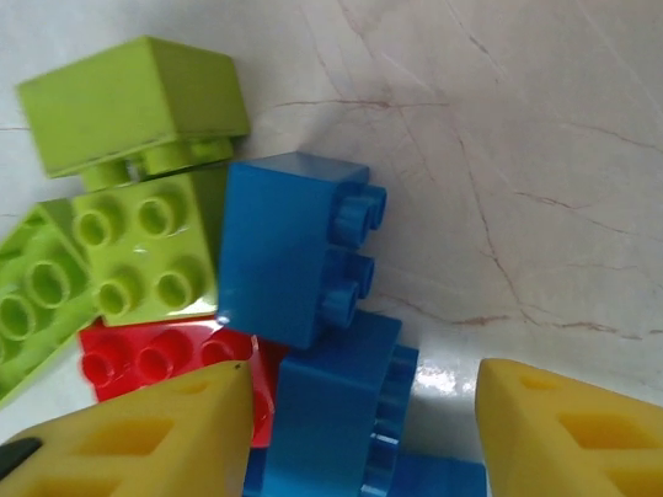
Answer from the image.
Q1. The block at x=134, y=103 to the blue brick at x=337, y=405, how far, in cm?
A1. Straight line: 6.6 centimetres.

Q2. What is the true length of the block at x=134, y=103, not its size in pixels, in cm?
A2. It's 4.2 centimetres long.

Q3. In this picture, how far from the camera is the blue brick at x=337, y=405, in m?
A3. The camera is 0.088 metres from the blue brick at x=337, y=405.

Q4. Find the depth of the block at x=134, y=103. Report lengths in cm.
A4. Approximately 8.8 centimetres.

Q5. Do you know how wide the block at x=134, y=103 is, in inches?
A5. Looks like 0.9 inches.

